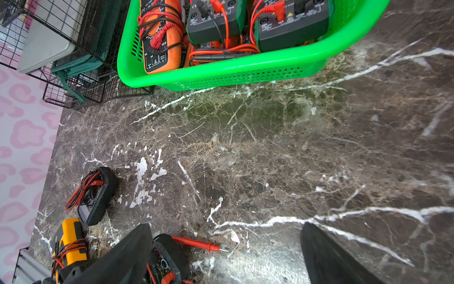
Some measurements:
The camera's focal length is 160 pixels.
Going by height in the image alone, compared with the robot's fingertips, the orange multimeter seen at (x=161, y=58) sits higher.
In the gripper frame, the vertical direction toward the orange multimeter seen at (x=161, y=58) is up.
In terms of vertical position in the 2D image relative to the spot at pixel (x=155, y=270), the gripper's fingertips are further up.
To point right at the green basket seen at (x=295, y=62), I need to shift 0.067 m to the right and 0.084 m up.
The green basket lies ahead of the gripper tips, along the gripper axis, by 0.108 m.
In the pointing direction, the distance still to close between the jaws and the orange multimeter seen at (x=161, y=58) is 0.226 m.
